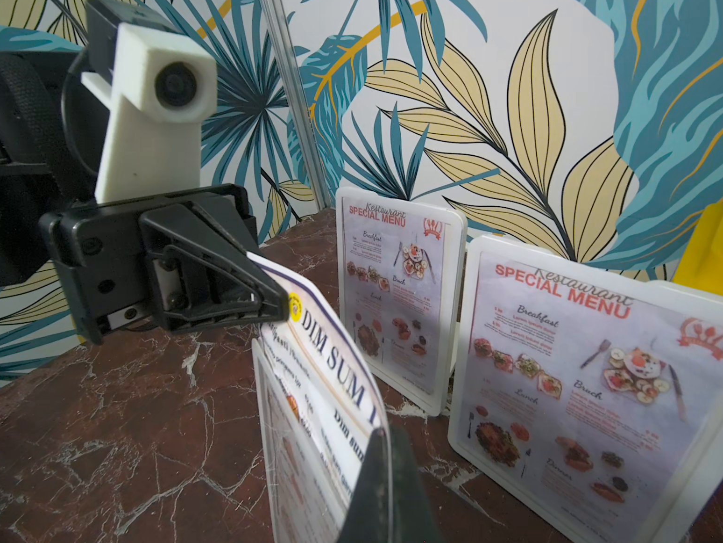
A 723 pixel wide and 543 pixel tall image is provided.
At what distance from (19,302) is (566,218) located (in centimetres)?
92.6

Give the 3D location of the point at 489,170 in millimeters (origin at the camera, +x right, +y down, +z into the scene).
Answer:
(223, -163, 523)

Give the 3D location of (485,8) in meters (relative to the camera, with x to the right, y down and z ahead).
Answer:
(0.175, -0.345, 0.421)

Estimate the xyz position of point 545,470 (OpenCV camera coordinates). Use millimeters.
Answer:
(152, 152, 250)

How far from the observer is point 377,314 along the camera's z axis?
15.15 inches

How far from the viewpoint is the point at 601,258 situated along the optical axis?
0.456m

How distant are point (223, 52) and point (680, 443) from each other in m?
0.864

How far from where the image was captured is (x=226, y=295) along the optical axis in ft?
0.639

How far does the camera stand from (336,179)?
853 mm

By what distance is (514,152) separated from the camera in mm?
479

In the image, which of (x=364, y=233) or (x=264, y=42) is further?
(x=264, y=42)

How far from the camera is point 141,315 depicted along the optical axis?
187mm

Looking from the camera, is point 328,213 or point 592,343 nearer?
point 592,343

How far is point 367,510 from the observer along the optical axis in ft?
0.217

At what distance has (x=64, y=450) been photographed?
437 millimetres

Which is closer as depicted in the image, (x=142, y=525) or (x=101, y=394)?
(x=142, y=525)

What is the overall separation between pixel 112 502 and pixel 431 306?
0.396 meters

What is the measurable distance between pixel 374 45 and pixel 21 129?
1.800ft

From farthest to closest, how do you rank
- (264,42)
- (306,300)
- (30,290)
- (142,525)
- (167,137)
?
(264,42)
(30,290)
(142,525)
(167,137)
(306,300)

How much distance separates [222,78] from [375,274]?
58.9 centimetres

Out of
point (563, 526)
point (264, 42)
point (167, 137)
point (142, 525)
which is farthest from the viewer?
point (264, 42)

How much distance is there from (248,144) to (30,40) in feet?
1.145

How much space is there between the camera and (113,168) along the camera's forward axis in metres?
0.165
